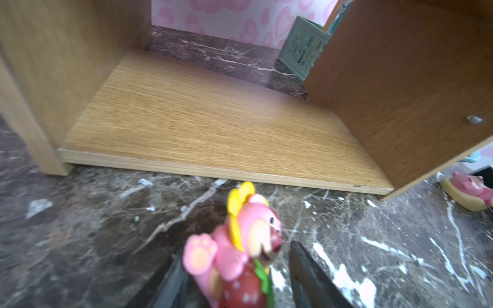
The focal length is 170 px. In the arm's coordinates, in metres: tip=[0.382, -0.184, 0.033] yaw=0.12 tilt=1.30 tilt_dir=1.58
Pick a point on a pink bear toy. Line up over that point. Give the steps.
Pink bear toy: pixel (218, 253)
Going straight down, the gripper lands at: (241, 250)
Error right in the picture ~ -0.016 m
Error up in the picture ~ -0.005 m
Picture right, in the arm's axes = (cos(yaw), sin(yaw)) = (cos(0.12), sin(0.12)) = (0.993, 0.120)
Picture up, in the arm's axes = (-sin(yaw), cos(yaw)) = (-0.120, 0.993)
Move = error right * picture right + error up * picture up = -0.016 * (0.993, 0.120) + (-0.005) * (-0.120, 0.993) = (-0.015, -0.007) m
Goal = tip + move = (0.382, -0.184) + (-0.015, -0.007) = (0.367, -0.191) m
Length of the move = sqrt((-0.015)**2 + (-0.007)**2) = 0.017 m
Lined up before the move (within 0.02 m)? 0.017 < 0.02, so yes
